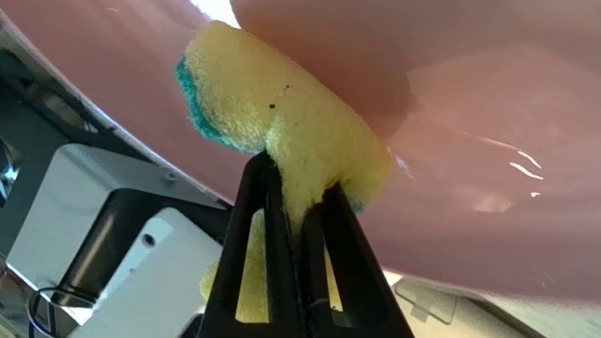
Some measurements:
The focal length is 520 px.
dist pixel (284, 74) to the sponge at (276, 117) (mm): 11
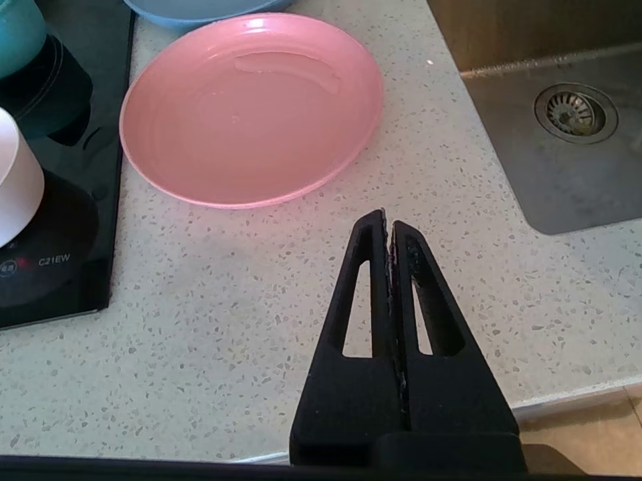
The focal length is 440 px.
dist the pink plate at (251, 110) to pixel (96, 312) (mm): 194
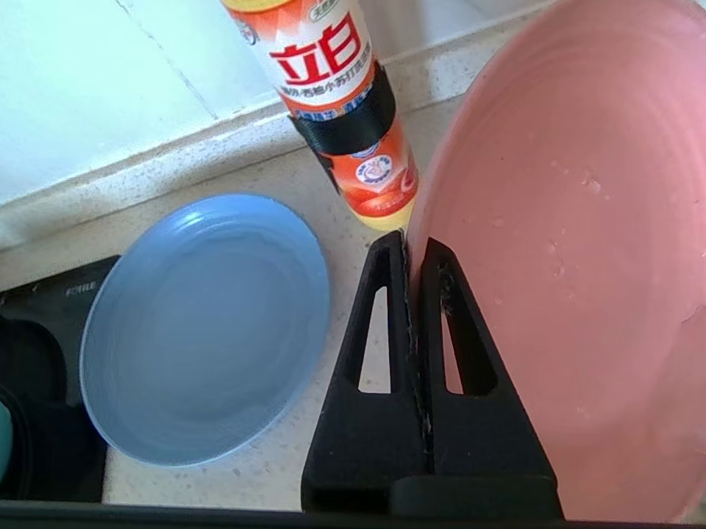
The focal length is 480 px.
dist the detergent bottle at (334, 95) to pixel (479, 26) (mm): 184
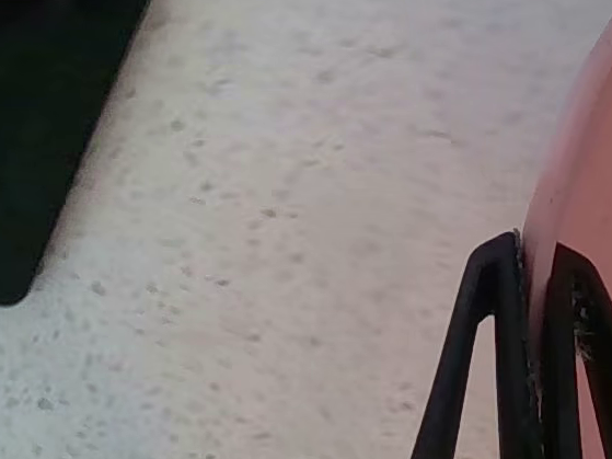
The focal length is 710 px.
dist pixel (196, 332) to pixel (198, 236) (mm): 32
